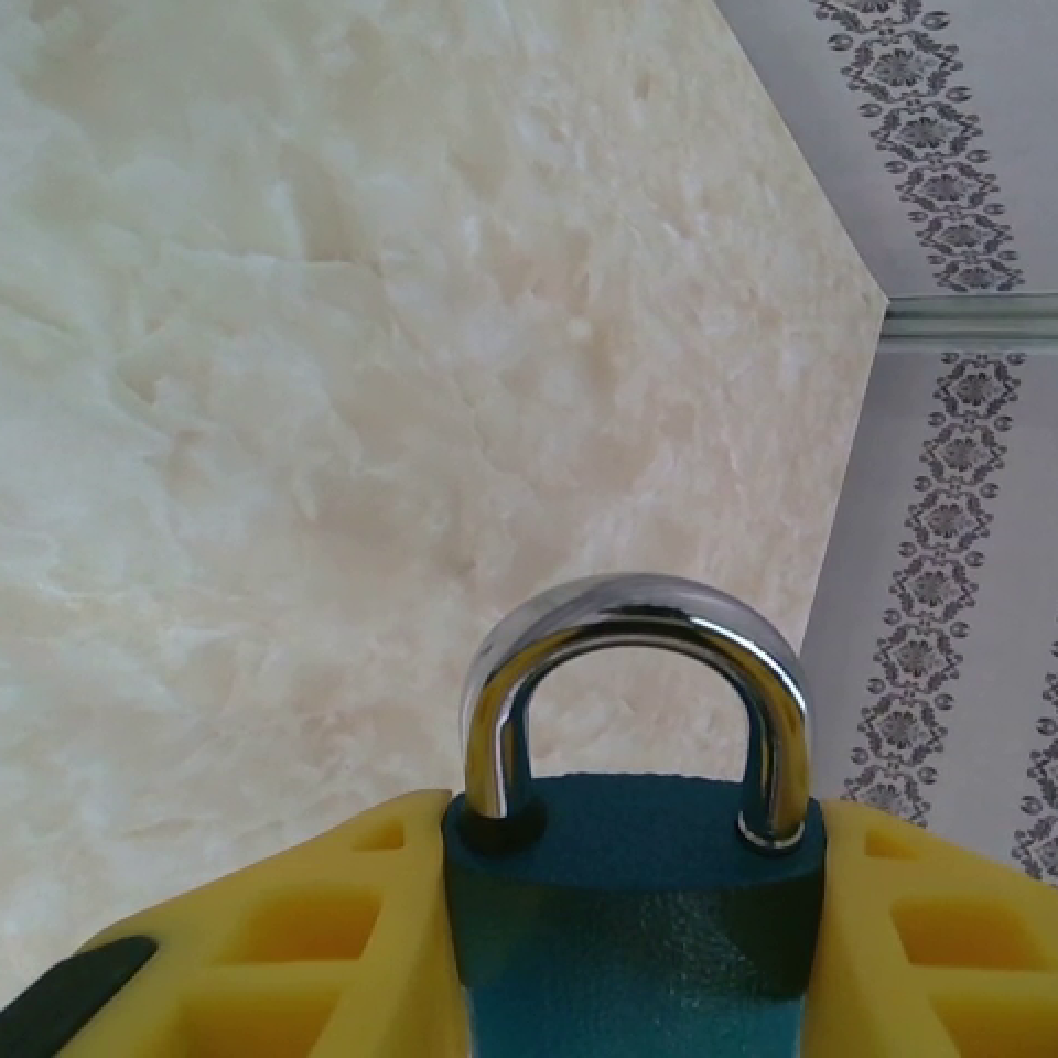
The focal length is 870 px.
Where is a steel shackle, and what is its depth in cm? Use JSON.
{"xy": [589, 616], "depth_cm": 7.6}
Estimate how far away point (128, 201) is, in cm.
25.1
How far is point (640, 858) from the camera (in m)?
0.079
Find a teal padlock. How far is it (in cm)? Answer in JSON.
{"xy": [638, 913], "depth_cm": 7.6}
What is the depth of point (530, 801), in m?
0.083
